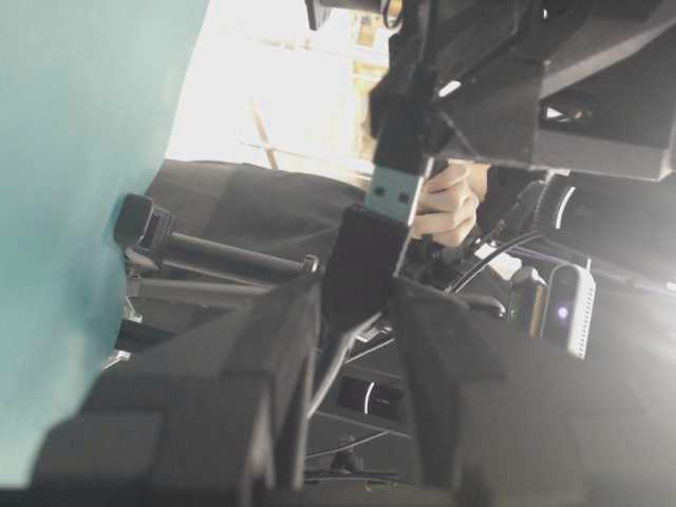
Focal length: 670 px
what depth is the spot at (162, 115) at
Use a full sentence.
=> The spot at (162, 115) sits 45.3 cm from the camera.
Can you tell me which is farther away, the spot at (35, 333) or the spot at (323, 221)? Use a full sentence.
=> Of the spot at (35, 333) and the spot at (323, 221), the more distant from the viewpoint is the spot at (323, 221).
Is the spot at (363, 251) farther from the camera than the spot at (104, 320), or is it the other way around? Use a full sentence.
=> Between the spot at (363, 251) and the spot at (104, 320), the greater distance from the camera belongs to the spot at (104, 320).
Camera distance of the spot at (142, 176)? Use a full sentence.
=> The spot at (142, 176) sits 44.7 cm from the camera.
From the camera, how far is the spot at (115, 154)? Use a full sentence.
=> The spot at (115, 154) is at a depth of 40.7 cm.
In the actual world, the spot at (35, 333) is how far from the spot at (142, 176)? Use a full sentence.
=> The distance of the spot at (35, 333) from the spot at (142, 176) is about 12.8 cm.
